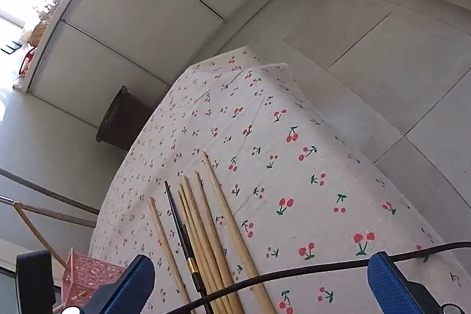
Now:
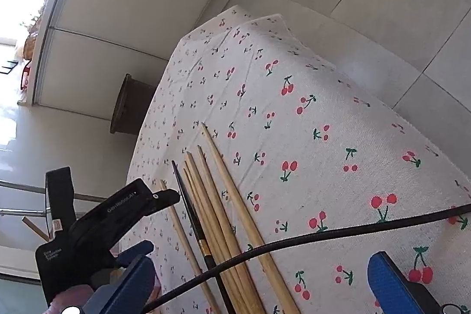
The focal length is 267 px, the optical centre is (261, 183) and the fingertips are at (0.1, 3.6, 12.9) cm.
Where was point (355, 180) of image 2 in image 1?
[342, 220]
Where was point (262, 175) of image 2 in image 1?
[259, 207]
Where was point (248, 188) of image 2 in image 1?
[244, 217]
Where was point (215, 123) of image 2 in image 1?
[217, 154]
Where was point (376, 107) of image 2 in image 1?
[364, 164]
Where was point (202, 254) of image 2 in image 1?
[189, 271]
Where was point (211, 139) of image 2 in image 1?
[211, 168]
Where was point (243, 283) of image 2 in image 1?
[230, 299]
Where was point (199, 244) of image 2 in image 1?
[187, 261]
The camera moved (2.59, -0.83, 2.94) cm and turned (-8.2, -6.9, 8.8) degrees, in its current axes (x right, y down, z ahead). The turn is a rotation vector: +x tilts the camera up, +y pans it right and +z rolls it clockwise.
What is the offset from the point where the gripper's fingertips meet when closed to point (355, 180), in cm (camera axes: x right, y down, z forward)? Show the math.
In image 1: (342, 220)
Lens distortion: small
Corrected for the turn = (342, 220) rotated by (8.2, 6.9, -8.8) degrees = (380, 167)
Parallax in x = 380 - 355 = 25 px
Pixels from centre = 380 - 261 = 119 px
Depth = (focal length * move right - pixels from centre * move ahead) / parallax = (267 * 2.59 - 119 * 2.94) / 25 = (691.53 - 349.86) / 25 = 341.67 / 25 = 13.7 cm
Right of the camera ≈ 5.0 cm
Down from the camera ≈ -0.2 cm
Offset = (right, down, depth) - fingertips = (5.0, -0.2, 13.7) - (0.1, 3.6, 12.9) = (4.9, -3.8, 0.8) cm
If I closed now, would that point be between the fingertips? no
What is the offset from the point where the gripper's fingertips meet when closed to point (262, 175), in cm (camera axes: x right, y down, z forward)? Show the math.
In image 1: (259, 207)
Lens distortion: small
Corrected for the turn = (259, 207) rotated by (8.2, 6.9, -8.8) degrees = (292, 166)
Parallax in x = 292 - 262 = 30 px
Pixels from centre = 292 - 261 = 31 px
Depth = (focal length * move right - pixels from centre * move ahead) / parallax = (267 * 2.59 - 31 * 2.94) / 30 = (691.53 - 91.14) / 30 = 600.39 / 30 = 20.0 cm
Right of the camera = (x - centre x) * depth / focal length = (262 - 261) * 20.0 / 267 = 0.1 cm
Down from the camera = (y - centre y) * depth / focal length = (175 - 183) * 20.0 / 267 = -0.6 cm
Offset = (right, down, depth) - fingertips = (0.1, -0.6, 20.0) - (0.1, 3.6, 12.9) = (0.0, -4.2, 7.1) cm
If I closed now, would that point be between the fingertips? no
